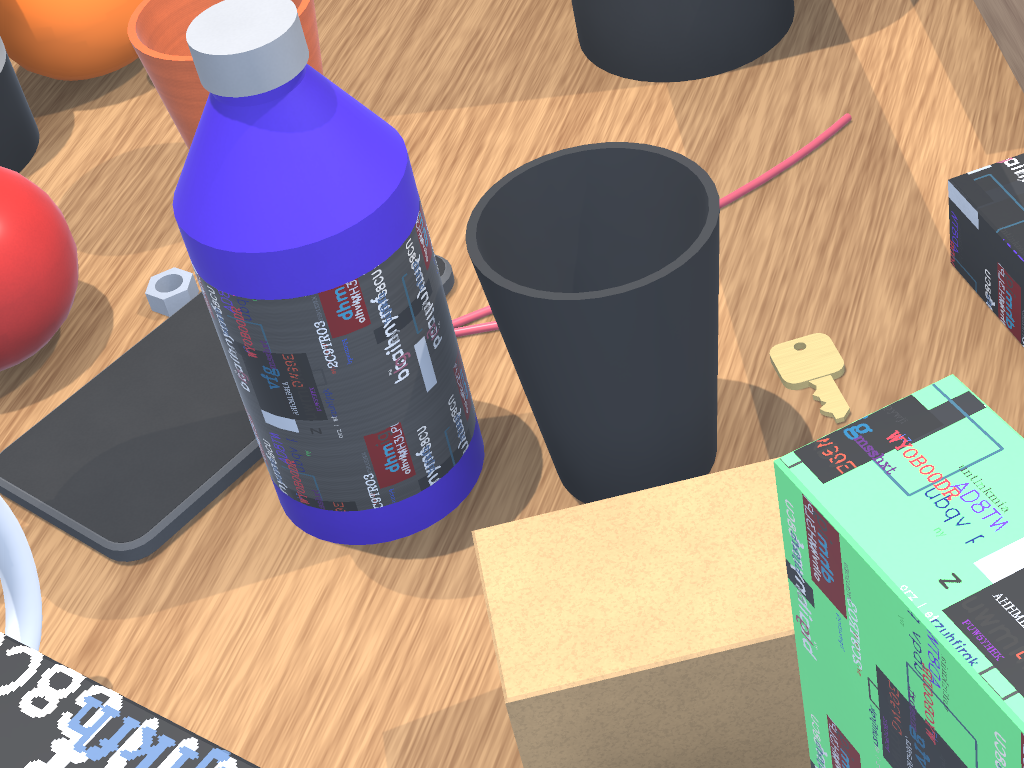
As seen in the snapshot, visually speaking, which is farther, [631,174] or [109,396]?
[109,396]

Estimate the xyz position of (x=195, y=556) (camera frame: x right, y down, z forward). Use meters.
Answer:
(-0.098, 0.054, 0.592)

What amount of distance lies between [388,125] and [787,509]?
0.237 meters

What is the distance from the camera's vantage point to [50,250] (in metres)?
0.652

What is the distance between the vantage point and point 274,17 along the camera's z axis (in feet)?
1.637

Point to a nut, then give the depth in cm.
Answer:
(171, 291), 68.4 cm

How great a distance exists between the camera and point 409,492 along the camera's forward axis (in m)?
0.572

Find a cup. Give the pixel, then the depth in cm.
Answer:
[619,345], 51.8 cm

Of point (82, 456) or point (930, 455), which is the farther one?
point (82, 456)

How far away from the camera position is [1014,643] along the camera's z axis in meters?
0.293

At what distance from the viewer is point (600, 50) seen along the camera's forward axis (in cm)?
75.1

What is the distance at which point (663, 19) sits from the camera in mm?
723

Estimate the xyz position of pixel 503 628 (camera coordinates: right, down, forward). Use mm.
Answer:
(-2, 60, 464)

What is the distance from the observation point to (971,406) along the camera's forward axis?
1.092ft

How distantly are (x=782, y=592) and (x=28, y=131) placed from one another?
44.6cm

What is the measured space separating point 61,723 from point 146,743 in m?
0.014

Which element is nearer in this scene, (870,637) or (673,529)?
(870,637)

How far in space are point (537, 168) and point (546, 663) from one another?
0.539 ft

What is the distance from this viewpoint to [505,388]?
0.625 meters
